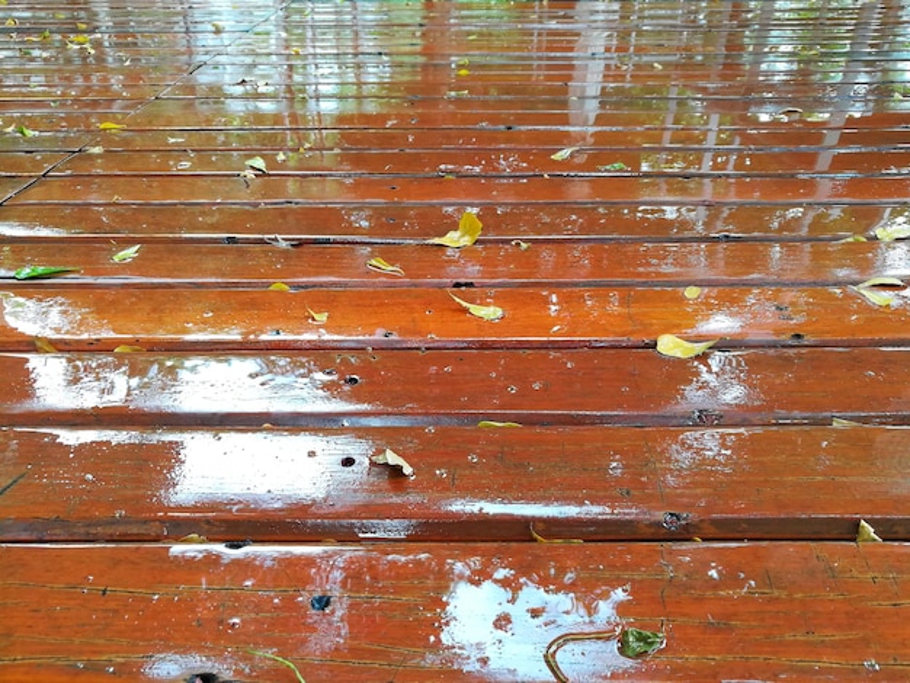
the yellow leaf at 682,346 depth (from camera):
907 mm.
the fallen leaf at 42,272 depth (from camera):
1036 mm.
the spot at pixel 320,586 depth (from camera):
723 mm.
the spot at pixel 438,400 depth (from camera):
863 mm.
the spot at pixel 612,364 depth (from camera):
897 mm.
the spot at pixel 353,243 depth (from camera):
1094 mm.
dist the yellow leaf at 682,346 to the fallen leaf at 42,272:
650 mm.
